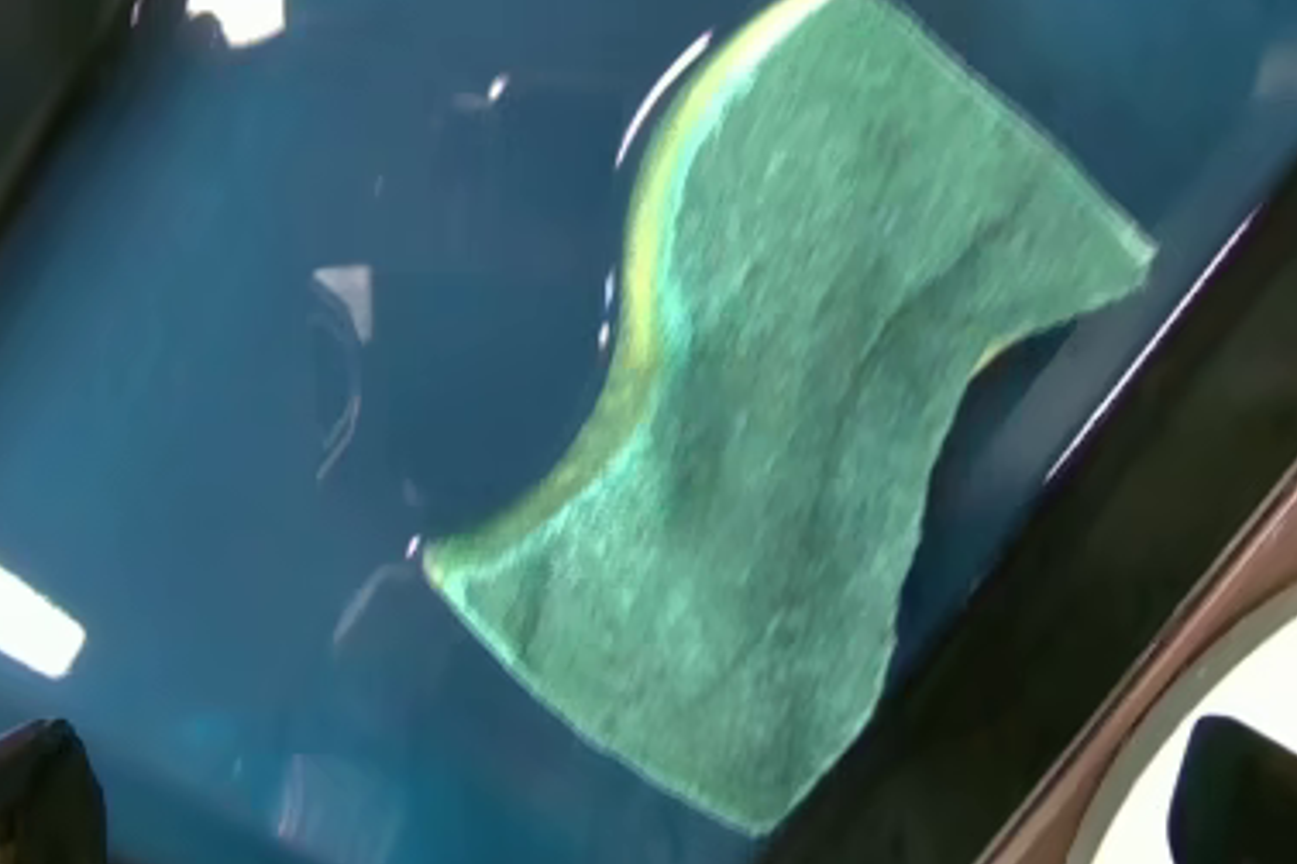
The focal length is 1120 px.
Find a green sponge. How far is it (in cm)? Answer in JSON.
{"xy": [879, 232], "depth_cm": 15.8}
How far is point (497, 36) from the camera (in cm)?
17.9
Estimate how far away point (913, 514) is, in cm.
16.8
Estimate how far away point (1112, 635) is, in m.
0.19
